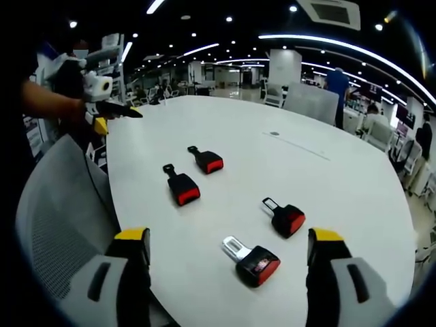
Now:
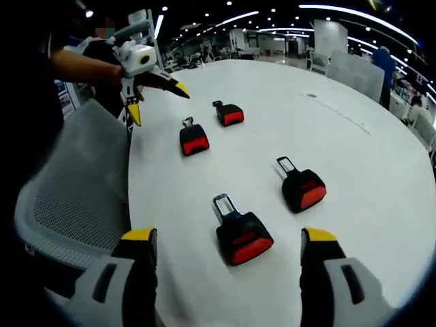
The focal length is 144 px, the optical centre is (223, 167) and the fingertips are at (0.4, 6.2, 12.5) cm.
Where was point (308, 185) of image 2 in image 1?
[293, 216]
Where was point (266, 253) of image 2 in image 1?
[276, 271]
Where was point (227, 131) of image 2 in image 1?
[210, 179]
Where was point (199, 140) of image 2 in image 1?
[192, 191]
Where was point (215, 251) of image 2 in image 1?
[238, 281]
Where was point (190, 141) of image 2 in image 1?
[184, 192]
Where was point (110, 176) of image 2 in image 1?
[92, 230]
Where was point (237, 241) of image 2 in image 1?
[257, 268]
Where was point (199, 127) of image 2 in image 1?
[187, 176]
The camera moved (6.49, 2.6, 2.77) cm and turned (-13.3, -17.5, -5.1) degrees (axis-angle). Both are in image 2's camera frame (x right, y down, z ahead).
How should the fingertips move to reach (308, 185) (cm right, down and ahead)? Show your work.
In image 1: (293, 216)
Lens distortion: large, but it mostly cancels out here
With the camera's turn undone = (293, 216) rotated by (13.3, 17.5, 5.1) degrees = (348, 196)
Shift in x = 348 - 308 = 40 px
Pixels from centre = 348 - 223 = 125 px
Depth = (focal length · move right - pixels from centre · move ahead) / shift = (144 · 6.49 - 125 · 2.77) / 40 = (934.56 - 346.25) / 40 = 588.31 / 40 = 14.7 cm
Right of the camera ≈ 10.1 cm
Down from the camera ≈ 2.1 cm
From the fingertips = (right, down, depth) - fingertips = (10.1, 2.1, 14.7) - (0.4, 6.2, 12.5) = (9.7, -4.1, 2.2) cm
Would closing now pinch that exact spot? no
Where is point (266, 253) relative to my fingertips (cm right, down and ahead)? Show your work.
In image 1: (276, 271)
Lens distortion: too large to triangulate
Estimated depth ≈ 13.3 cm
Right of the camera ≈ 4.8 cm
Down from the camera ≈ 9.4 cm
From the fingertips = (right, down, depth) - fingertips = (4.8, 9.4, 13.3) - (0.4, 6.2, 12.5) = (4.4, 3.2, 0.8) cm
Would closing now pinch that exact spot? no
